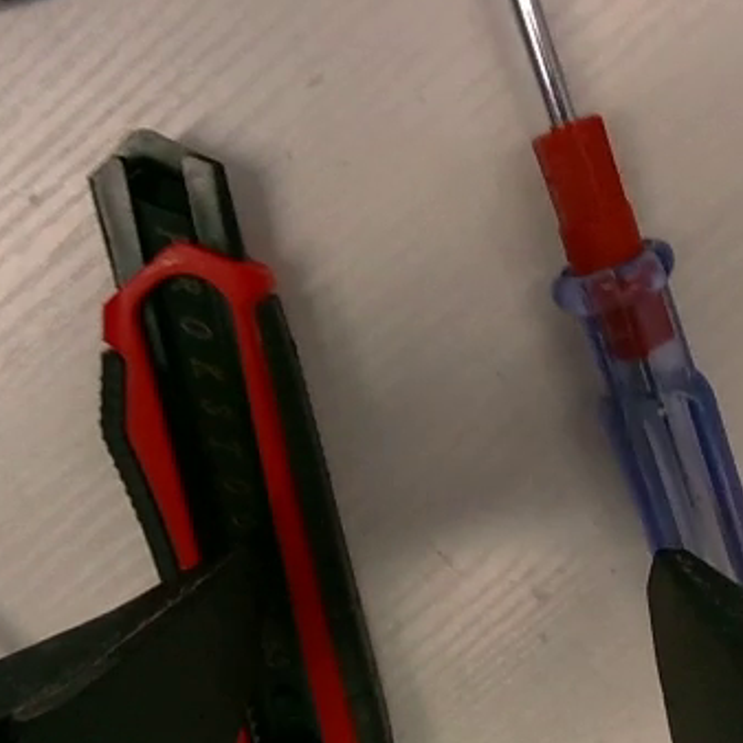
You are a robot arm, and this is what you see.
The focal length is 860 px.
> Which way, right or left, should the view swing so the shot moves off the red-and-black utility knife at pixel (282,504) and onto the blue-handled screwdriver at pixel (638,368)?
right
> If the arm on the image's right takes whichever of the two is further right, which does it take, the blue-handled screwdriver at pixel (638,368) or the red-and-black utility knife at pixel (282,504)?
the blue-handled screwdriver
> Sorting the blue-handled screwdriver at pixel (638,368) and the red-and-black utility knife at pixel (282,504) by pixel row counted from the top, largest first, which ends up first in the list: the red-and-black utility knife at pixel (282,504) or the blue-handled screwdriver at pixel (638,368)?
the red-and-black utility knife
